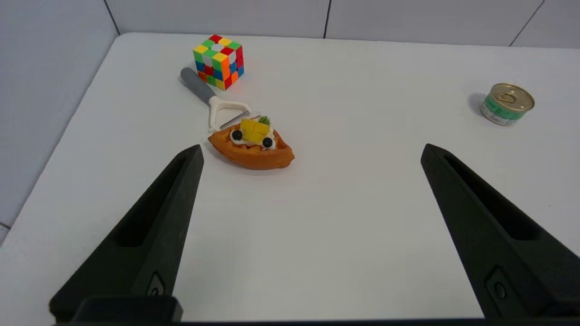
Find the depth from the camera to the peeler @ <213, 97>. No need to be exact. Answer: Roughly 450 mm.
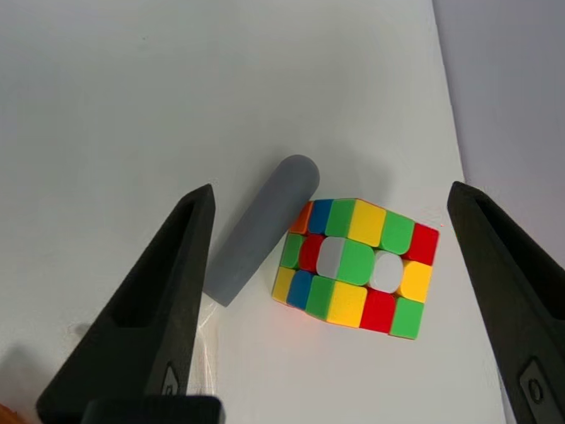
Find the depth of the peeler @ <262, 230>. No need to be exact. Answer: Roughly 201 mm.
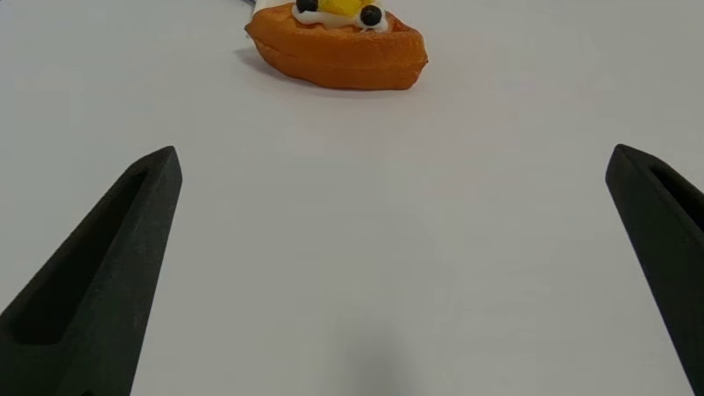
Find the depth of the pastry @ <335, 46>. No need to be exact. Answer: Roughly 326 mm.
